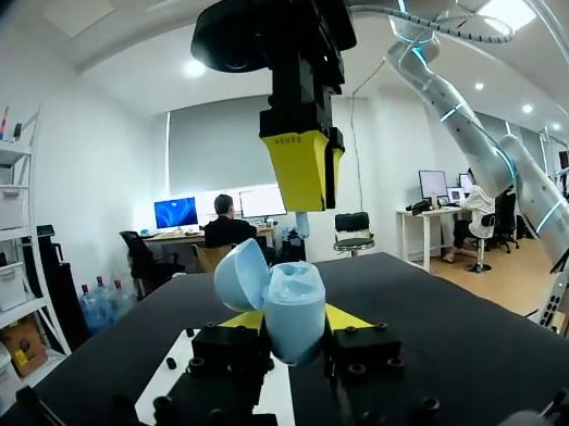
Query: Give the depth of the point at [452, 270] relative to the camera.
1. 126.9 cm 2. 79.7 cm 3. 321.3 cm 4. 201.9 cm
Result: 4. 201.9 cm
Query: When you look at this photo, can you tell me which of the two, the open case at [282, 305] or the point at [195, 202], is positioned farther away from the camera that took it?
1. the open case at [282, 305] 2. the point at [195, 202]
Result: 2. the point at [195, 202]
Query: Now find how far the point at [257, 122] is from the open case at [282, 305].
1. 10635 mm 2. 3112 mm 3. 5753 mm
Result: 2. 3112 mm
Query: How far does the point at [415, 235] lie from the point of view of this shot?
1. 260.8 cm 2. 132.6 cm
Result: 1. 260.8 cm
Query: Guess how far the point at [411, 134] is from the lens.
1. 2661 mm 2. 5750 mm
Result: 1. 2661 mm
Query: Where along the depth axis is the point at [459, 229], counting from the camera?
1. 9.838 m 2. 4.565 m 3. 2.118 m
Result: 3. 2.118 m
